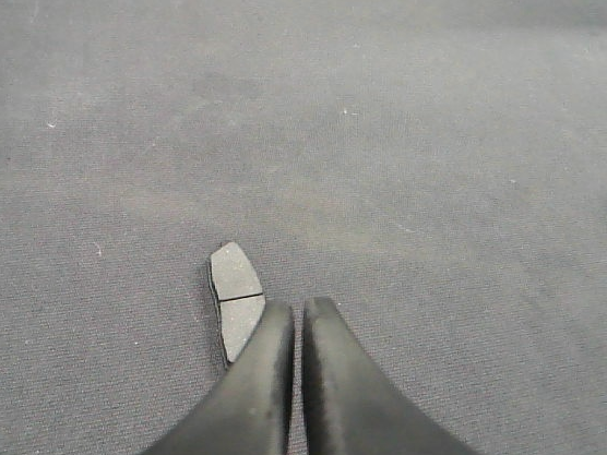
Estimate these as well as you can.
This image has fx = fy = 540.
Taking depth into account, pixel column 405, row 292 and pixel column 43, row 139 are 0.328 meters apart.
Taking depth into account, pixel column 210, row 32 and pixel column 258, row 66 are 0.074 meters apart.
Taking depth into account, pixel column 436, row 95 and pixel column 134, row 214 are 0.359 meters apart.
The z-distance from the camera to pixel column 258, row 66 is 0.573 meters.
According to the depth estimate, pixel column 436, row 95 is 0.601 meters from the camera.
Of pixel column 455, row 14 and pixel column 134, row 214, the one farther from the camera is pixel column 455, row 14.
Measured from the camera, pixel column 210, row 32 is 0.594 meters away.
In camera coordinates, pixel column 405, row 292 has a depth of 0.433 meters.
